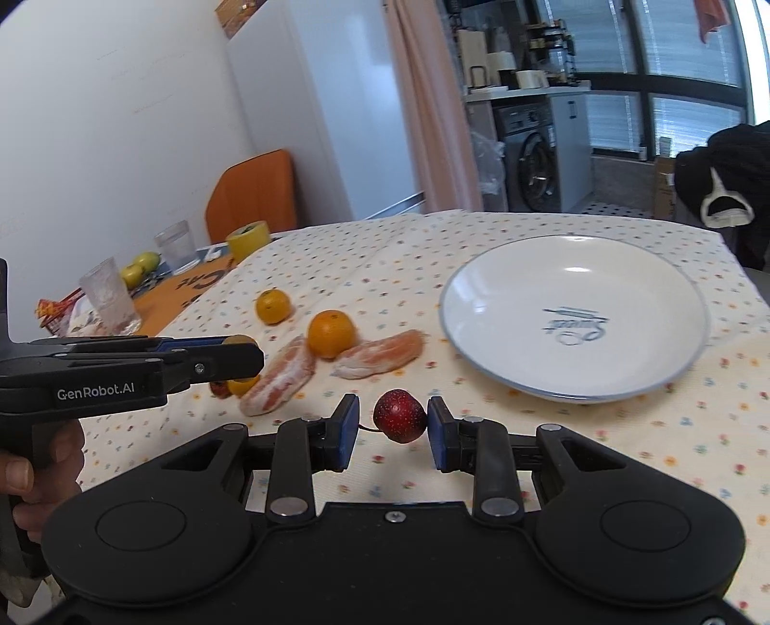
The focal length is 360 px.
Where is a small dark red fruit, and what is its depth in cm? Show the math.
Position in the image: (399, 415)
Endpoints: (384, 434), (415, 399)
Apparent size = sqrt((415 - 384)**2 + (434 - 399)**2) = 47 px
Actual size ~ 1.8 cm
Depth = focal length * actual size / apparent size = 360 * 1.8 / 47 = 13.8 cm
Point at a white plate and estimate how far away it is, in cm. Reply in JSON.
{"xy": [578, 319], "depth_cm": 26.3}
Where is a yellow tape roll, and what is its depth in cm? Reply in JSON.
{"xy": [247, 239], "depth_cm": 58.4}
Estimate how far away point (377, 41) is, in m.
0.935
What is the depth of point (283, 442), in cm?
8.1
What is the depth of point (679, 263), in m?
0.296
